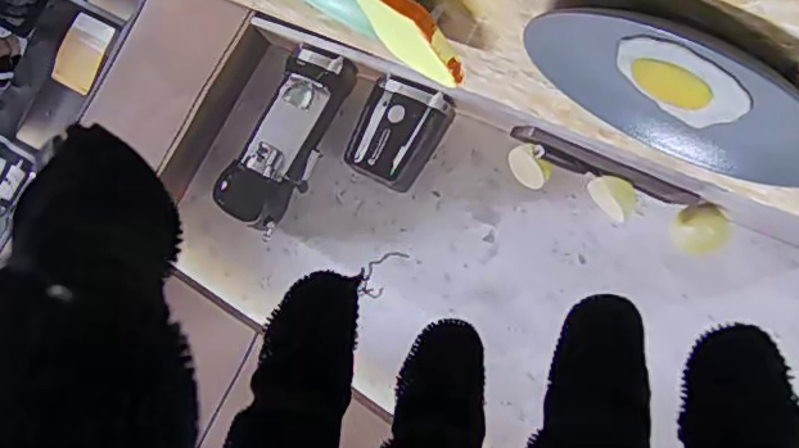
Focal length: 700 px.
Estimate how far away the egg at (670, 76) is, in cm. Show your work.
Real size ≈ 7.8 cm
Edge pixels: (618, 45), (739, 117)
Size in the image = √((739 − 618)² + (117 − 45)²) = 141 px
Distance from the camera = focal length × real size ÷ size in the image = 700 × 7.8 ÷ 141 = 38.7 cm
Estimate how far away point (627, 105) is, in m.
0.443
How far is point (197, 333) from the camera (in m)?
0.784
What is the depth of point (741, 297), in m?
0.575
